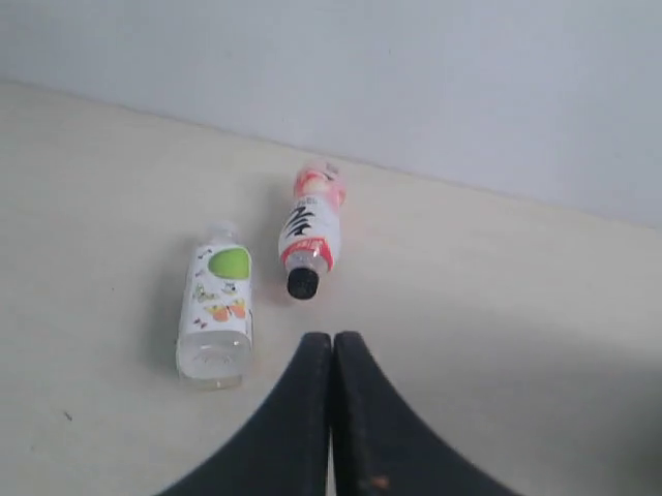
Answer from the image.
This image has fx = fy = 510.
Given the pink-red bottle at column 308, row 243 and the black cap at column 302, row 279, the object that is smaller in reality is the black cap.
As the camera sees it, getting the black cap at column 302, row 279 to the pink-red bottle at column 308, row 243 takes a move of 0.2 in to the right, 1.4 in up and 0.7 in forward.
